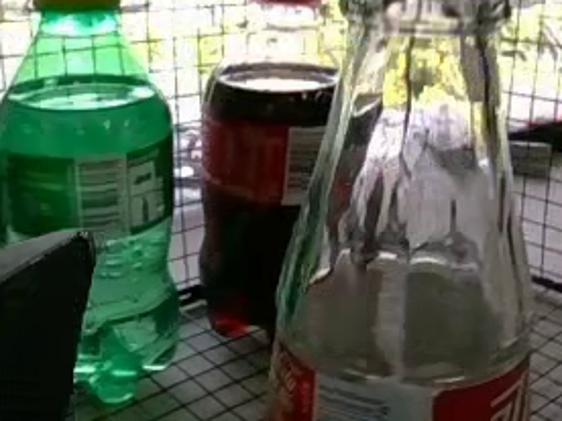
### So is pixel 416,31 further from the camera than 10cm, would you say?
yes

### Which is further off, pixel 353,419 or pixel 165,411?
pixel 165,411

### Is pixel 133,328 or is pixel 430,153 the farther one from the camera?
pixel 133,328

### Pixel 210,369 is how far from the camera (cm)? Digits only.
33.1

